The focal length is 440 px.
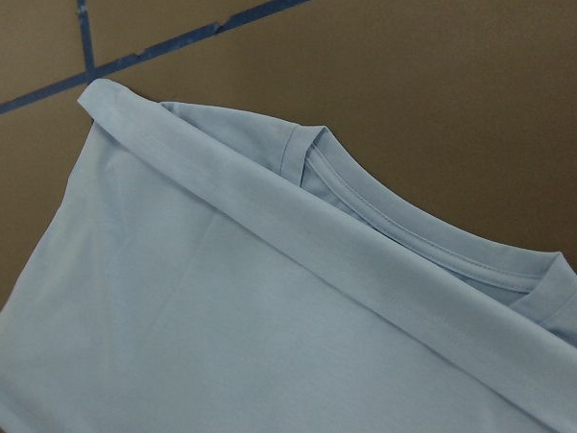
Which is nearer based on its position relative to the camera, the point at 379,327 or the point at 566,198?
the point at 566,198

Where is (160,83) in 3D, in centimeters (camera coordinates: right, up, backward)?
(-10.1, 10.5, -34.8)

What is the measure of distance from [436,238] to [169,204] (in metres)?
0.20

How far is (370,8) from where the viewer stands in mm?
294

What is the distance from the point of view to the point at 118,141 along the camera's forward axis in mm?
360

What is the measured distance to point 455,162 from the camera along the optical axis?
0.27 m

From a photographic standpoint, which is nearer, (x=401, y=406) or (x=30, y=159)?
(x=401, y=406)

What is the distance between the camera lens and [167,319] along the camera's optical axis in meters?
0.34

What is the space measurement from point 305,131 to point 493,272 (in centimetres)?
14.9

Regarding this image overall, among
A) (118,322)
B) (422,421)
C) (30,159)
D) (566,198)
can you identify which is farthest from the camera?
(30,159)

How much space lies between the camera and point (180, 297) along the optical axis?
0.34 meters

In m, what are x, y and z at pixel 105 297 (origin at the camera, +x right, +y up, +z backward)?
(-0.149, -0.066, -0.360)

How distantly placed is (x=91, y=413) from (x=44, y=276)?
0.401 feet

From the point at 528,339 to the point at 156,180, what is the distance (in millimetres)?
274

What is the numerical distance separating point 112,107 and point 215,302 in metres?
0.18

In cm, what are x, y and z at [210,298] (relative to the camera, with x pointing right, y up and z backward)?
(-5.7, -6.0, -32.6)

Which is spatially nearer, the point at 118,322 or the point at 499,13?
the point at 499,13

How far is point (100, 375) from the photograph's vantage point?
0.36m

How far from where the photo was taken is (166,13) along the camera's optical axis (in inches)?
13.69

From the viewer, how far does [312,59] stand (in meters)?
0.31

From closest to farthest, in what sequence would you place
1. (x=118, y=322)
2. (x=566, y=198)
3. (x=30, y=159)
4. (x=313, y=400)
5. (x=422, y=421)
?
(x=566, y=198), (x=422, y=421), (x=313, y=400), (x=118, y=322), (x=30, y=159)

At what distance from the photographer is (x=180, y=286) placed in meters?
0.34

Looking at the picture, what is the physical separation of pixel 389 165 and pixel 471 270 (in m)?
0.08
